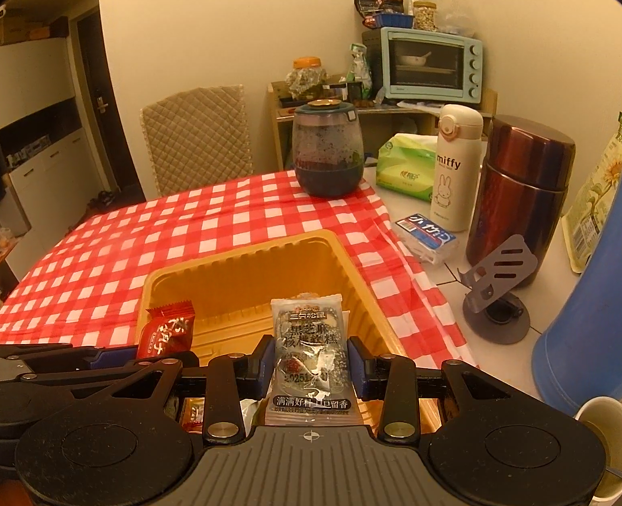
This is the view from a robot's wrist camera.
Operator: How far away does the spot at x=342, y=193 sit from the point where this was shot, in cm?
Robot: 51.6 centimetres
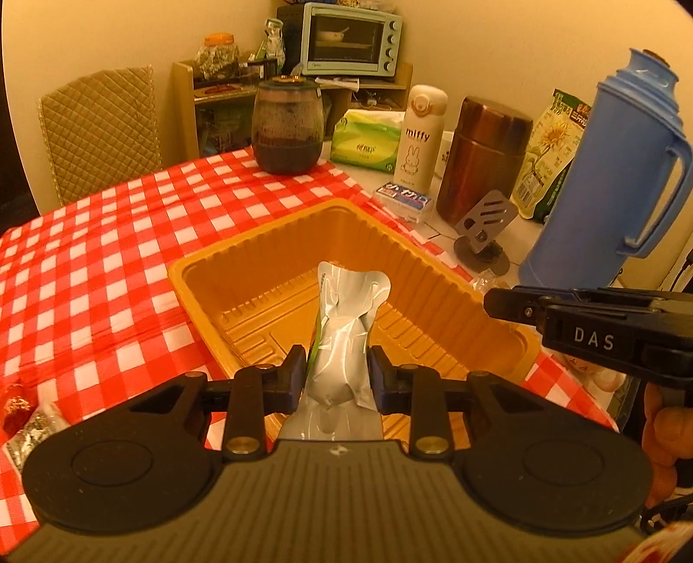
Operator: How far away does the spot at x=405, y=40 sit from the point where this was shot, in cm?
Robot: 108.2 centimetres
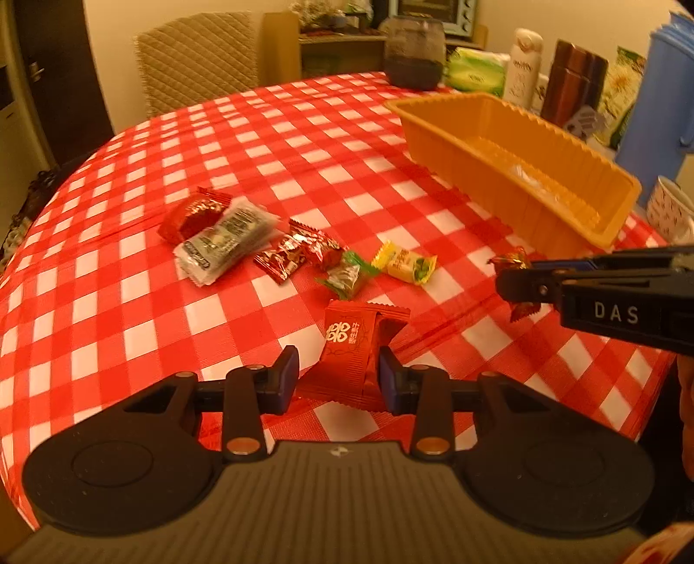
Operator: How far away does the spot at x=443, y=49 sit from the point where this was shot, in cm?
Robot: 51.2 centimetres
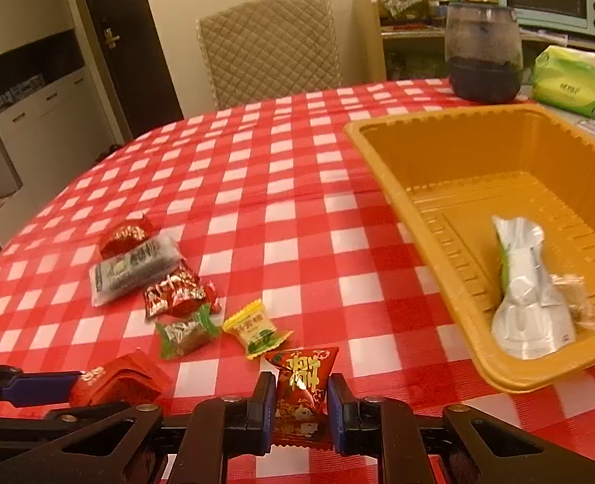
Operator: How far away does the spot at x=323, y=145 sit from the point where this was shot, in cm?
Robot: 46.0 centimetres
